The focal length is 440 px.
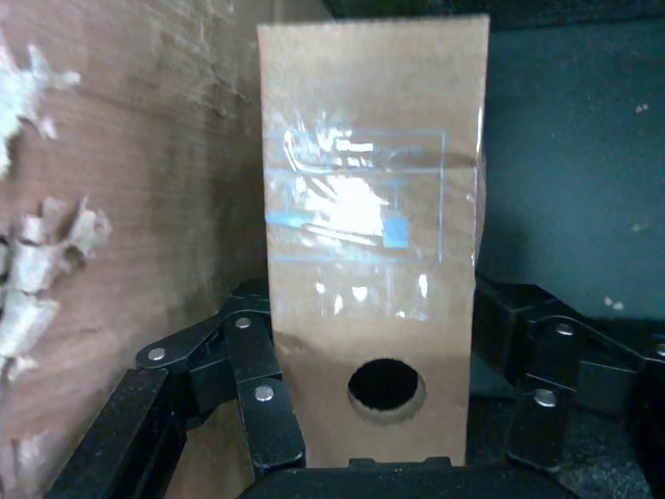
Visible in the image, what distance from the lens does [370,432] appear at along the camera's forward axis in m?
0.127

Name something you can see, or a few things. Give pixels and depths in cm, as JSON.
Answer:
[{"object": "taped cardboard box", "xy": [370, 208], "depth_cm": 11.5}]

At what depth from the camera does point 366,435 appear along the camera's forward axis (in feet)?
0.418

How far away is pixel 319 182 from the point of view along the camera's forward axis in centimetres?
11.5

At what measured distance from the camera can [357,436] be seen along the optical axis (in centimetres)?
12.8
